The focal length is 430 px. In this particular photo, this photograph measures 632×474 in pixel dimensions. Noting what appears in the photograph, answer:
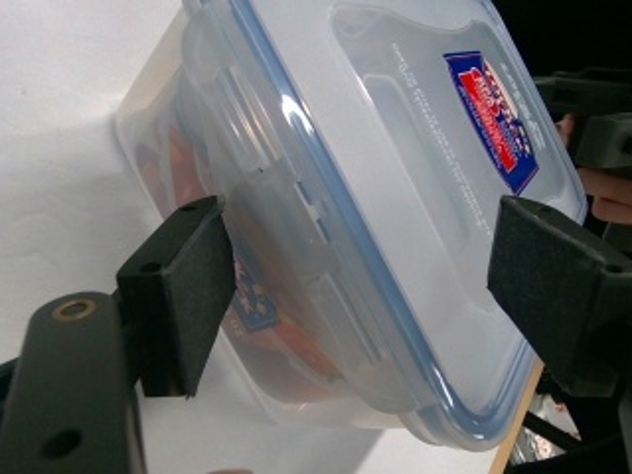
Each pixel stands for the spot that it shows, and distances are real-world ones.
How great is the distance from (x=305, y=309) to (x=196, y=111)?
4.3 cm

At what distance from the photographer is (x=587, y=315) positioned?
60mm

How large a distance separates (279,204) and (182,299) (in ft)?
0.073

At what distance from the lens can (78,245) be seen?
4.40 inches

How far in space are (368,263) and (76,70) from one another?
11.2 cm

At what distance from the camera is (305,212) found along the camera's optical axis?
7.1cm

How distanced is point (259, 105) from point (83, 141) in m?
0.077

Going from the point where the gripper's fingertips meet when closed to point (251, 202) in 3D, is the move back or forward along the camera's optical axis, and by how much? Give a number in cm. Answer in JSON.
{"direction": "back", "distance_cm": 2.8}

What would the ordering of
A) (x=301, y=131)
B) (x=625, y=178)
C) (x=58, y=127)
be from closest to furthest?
1. (x=301, y=131)
2. (x=58, y=127)
3. (x=625, y=178)

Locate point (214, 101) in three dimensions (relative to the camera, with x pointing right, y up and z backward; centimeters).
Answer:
(-1.8, 2.4, -7.6)

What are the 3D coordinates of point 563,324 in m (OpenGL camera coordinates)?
(0.039, -0.014, -0.066)

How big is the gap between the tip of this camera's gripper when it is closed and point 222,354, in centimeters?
5.7

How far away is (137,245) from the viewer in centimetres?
12.2

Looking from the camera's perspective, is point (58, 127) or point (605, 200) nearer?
point (58, 127)

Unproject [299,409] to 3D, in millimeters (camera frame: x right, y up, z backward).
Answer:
(-5, -53, -132)

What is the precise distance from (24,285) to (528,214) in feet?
0.360

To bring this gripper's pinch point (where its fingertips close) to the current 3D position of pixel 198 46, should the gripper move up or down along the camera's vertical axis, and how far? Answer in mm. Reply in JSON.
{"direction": "up", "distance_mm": 29}

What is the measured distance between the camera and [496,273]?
0.285ft

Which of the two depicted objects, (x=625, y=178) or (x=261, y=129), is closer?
(x=261, y=129)

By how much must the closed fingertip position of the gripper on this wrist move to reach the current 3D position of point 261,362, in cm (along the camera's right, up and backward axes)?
(-2.3, -3.6, -0.2)

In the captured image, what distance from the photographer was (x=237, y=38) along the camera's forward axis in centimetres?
7.0

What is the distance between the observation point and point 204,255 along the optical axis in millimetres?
74

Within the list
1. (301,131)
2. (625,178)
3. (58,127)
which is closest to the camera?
(301,131)

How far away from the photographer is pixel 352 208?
6.9cm

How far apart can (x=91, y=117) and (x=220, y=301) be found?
3.14 inches

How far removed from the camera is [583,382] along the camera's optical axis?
61 millimetres

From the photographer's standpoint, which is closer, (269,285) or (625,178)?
(269,285)
